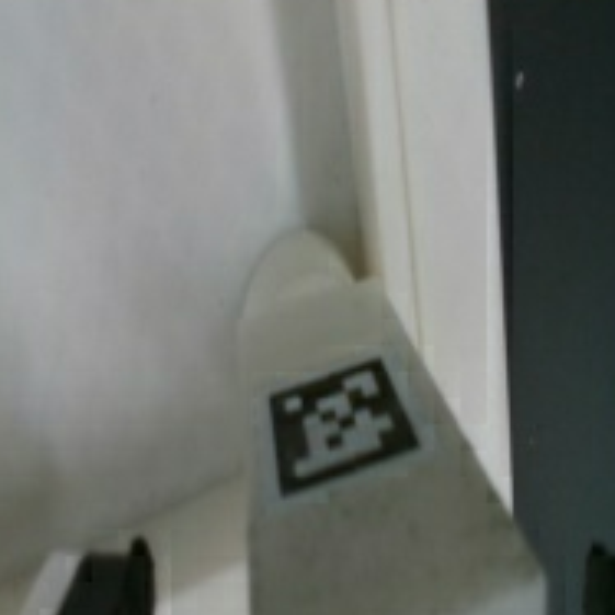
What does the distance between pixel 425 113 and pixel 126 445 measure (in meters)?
0.09

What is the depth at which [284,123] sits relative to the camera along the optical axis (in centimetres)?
13.2

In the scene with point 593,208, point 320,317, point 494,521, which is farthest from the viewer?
point 593,208

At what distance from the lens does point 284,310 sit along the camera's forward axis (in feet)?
0.38

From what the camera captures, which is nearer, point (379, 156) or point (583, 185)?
point (379, 156)

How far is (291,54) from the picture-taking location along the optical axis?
0.425 ft

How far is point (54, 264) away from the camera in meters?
0.13

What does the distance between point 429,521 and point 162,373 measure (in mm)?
93

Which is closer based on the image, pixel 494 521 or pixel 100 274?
pixel 494 521

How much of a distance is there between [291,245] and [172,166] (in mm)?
31

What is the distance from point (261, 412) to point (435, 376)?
5.1 cm

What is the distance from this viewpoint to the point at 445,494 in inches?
2.58

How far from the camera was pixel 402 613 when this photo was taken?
5.5 centimetres

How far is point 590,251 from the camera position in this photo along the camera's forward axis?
156mm

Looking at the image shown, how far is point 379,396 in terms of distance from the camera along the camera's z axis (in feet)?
0.28

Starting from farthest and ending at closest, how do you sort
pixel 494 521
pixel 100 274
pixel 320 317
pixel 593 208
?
pixel 593 208 > pixel 100 274 > pixel 320 317 > pixel 494 521

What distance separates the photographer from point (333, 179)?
0.14 meters

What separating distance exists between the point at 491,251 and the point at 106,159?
0.301ft

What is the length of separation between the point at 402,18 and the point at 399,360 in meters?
0.04

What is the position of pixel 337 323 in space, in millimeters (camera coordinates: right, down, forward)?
(6, 2, 105)

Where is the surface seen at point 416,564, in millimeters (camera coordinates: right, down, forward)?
(12, 17, 59)

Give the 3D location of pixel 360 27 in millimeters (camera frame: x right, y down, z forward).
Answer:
(11, -32, 106)

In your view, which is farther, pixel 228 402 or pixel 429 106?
pixel 228 402
